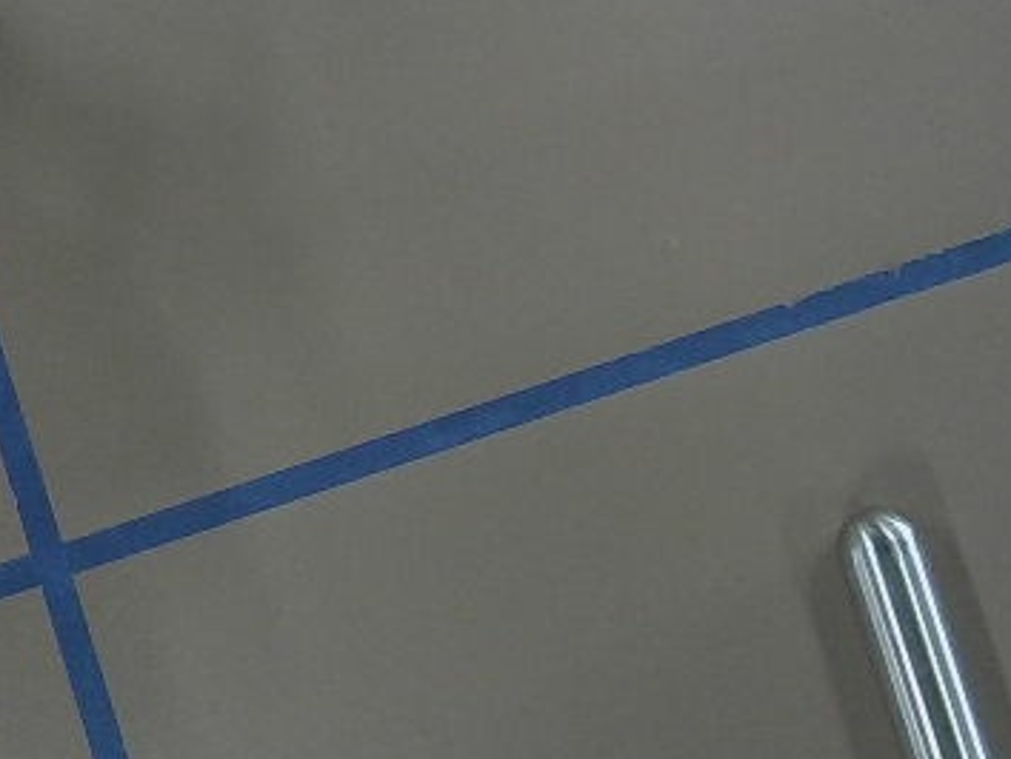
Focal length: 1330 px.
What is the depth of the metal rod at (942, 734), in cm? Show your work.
True size ≈ 2.2 cm
Edge pixels: (905, 747), (979, 723)
Size in the image = √((979 − 905)² + (747 − 723)²) = 78 px
Depth = focal length × true size / size in the image = 1330 × 2.2 / 78 = 37.5 cm
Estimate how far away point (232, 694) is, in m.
0.39
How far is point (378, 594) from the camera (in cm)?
39.5
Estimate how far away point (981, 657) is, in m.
0.39
